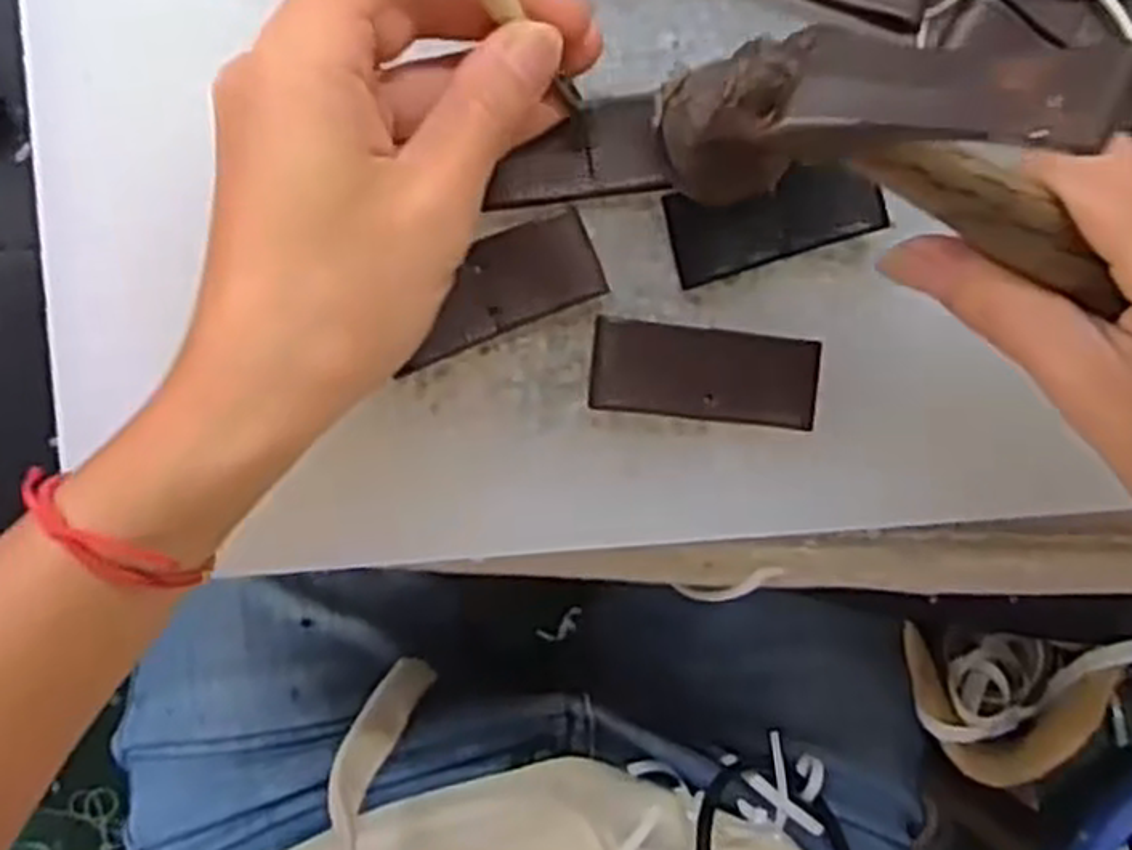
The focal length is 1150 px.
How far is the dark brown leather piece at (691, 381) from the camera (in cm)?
31.9
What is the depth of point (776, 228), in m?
0.31
